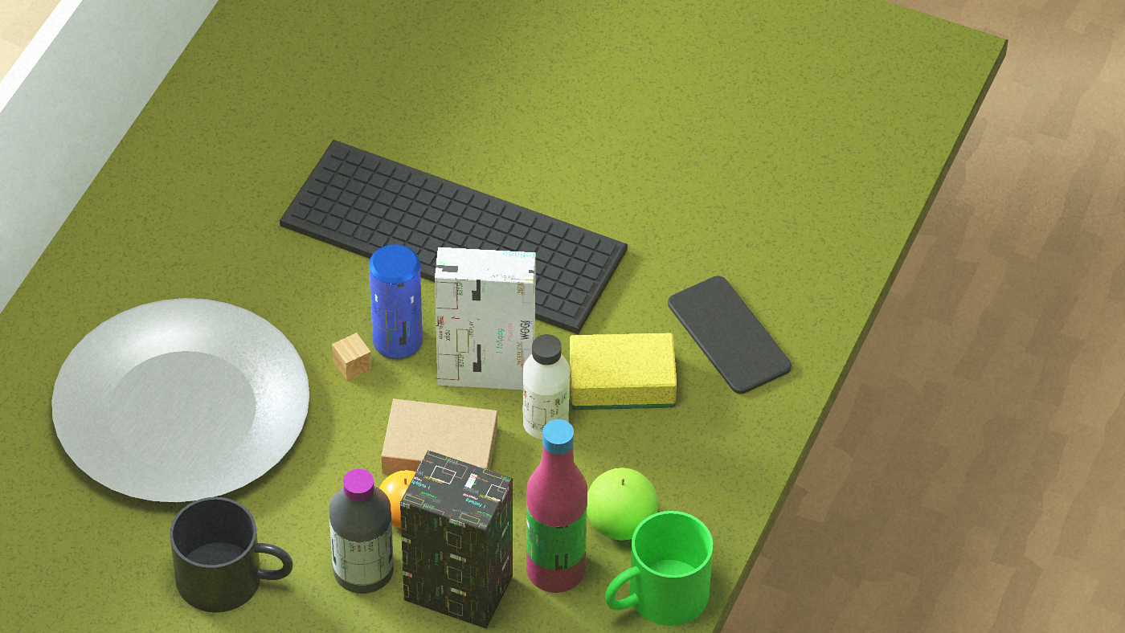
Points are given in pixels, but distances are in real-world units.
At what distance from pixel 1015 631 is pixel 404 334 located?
3.236 ft

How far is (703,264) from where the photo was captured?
3851 millimetres

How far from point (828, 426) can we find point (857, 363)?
0.110m

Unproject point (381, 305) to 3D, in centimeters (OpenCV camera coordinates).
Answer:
(-18.9, -1.1, 369.6)

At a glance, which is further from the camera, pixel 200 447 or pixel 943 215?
pixel 943 215

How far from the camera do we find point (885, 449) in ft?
14.673

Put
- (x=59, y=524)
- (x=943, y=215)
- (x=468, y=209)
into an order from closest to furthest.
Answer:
(x=59, y=524), (x=468, y=209), (x=943, y=215)

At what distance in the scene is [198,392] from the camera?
3728 mm

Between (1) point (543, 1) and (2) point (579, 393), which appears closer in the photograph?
(2) point (579, 393)

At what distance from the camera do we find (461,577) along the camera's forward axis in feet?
11.474

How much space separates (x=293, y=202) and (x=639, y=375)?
17.89 inches

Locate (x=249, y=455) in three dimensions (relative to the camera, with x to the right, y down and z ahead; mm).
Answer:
(-324, 144, 3669)

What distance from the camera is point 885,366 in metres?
4.555

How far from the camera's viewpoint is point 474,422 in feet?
12.053

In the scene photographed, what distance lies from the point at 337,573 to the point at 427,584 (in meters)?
0.102

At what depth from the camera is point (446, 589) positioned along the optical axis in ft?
11.561

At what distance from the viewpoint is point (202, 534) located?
3.590m
